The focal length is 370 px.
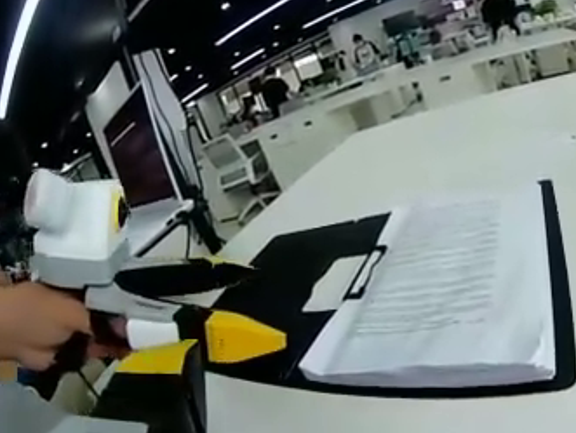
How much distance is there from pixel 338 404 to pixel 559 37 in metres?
2.72

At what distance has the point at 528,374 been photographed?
0.19 m

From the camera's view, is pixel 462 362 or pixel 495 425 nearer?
pixel 495 425

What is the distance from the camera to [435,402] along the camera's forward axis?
8.91 inches

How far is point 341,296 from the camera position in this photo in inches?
16.40

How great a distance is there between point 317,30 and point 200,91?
2.25 m

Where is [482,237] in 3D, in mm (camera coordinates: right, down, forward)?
(203, 24, 347)

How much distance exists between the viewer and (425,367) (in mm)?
240

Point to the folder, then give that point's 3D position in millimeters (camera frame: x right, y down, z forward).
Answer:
[437,273], at (145, 59, 338)

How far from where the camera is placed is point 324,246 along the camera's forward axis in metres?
0.57

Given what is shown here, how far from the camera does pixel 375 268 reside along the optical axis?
1.348ft

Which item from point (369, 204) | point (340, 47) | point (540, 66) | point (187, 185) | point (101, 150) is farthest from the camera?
point (340, 47)

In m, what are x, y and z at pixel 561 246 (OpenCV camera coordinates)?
(0.256, 0.033, 0.279)

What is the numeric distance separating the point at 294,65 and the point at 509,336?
6.27 meters

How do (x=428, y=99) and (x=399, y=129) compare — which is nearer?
(x=399, y=129)

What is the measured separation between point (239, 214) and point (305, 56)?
347.2 cm

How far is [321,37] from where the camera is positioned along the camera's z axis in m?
5.75

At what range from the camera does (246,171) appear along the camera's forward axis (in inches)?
136.65
